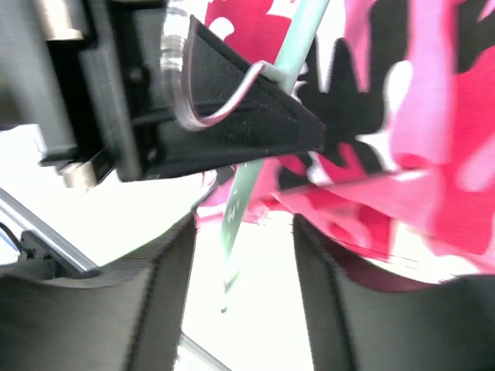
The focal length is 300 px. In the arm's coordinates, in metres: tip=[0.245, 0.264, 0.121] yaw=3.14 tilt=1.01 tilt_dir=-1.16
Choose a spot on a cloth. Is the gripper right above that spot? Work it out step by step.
Cloth: at (397, 75)
Going straight down, the gripper lands at: (243, 221)
Gap right in the image ≈ 0.061 m
Gap up in the image ≈ 0.087 m
Image right, in the arm's axes = (cos(yaw), sin(yaw)) = (cos(3.14), sin(3.14)) = (-1.000, 0.002)
Image up, in the arm's axes = (-sin(yaw), cos(yaw)) = (-0.002, -1.000)
Move = gap right · image right + gap up · image up = 0.061 · (-1.000, 0.002) + 0.087 · (-0.002, -1.000) = (-0.061, -0.087) m
Target = tip + move = (0.245, 0.264) + (-0.061, -0.087) = (0.184, 0.177) m
Length of the move = √((-0.061)² + (-0.087)²) = 0.106 m
Lined up (within 0.02 m)? 0.106 ≥ 0.02, so no
